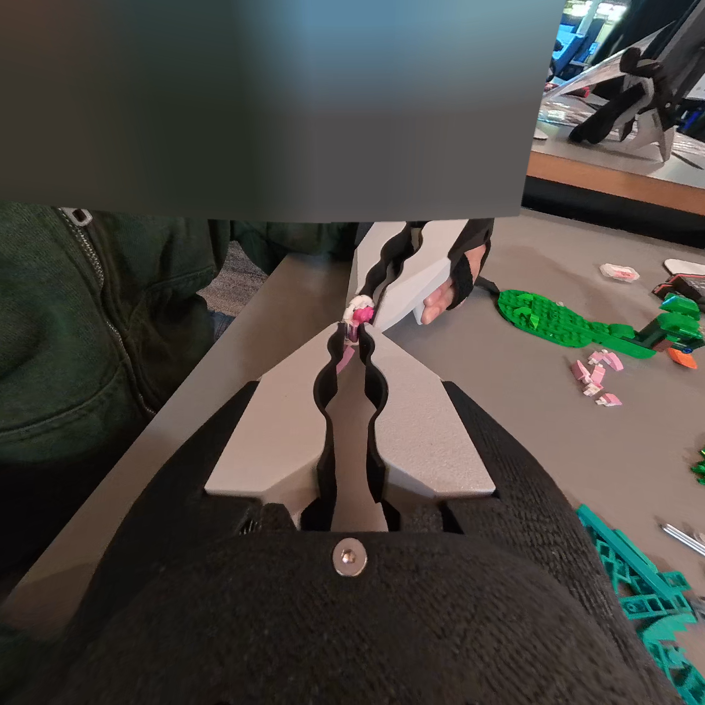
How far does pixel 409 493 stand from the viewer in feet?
0.221

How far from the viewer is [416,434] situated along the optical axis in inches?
3.06

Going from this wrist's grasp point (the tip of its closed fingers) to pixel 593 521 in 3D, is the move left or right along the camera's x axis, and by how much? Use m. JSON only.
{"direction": "right", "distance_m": 0.139}

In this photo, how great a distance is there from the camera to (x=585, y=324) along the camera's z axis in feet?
0.954

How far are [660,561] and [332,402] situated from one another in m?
0.212

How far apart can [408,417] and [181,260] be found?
0.794ft

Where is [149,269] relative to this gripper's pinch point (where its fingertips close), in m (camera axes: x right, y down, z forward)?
(-0.142, -0.045, 0.055)

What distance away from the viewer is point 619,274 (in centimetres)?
37.0

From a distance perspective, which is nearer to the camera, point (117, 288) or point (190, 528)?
point (190, 528)

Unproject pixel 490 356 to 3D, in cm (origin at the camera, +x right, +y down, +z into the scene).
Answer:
(12.1, 0.3, 26.1)

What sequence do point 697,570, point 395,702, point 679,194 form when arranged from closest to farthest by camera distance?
point 395,702 → point 697,570 → point 679,194

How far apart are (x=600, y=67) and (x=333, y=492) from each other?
77.7cm

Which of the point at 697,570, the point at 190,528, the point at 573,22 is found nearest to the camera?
the point at 190,528

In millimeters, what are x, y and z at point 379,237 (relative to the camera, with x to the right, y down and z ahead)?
(19, -78, 201)

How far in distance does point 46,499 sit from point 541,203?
70.2 centimetres

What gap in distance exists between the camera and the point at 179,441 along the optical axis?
181 mm

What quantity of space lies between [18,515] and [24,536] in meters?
0.018

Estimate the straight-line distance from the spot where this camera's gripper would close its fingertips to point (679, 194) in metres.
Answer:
0.603

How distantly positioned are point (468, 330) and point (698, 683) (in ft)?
0.755

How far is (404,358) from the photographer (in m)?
0.106

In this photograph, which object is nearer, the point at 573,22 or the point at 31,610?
the point at 31,610

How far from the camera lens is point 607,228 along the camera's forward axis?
1.593ft

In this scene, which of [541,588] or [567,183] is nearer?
[541,588]

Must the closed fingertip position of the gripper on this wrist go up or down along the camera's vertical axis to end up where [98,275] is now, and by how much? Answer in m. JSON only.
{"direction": "up", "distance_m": 0.028}

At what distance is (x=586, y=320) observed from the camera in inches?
12.32

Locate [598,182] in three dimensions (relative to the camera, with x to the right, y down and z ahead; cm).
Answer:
(37.4, -25.9, 45.0)

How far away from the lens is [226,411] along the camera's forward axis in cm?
8.5
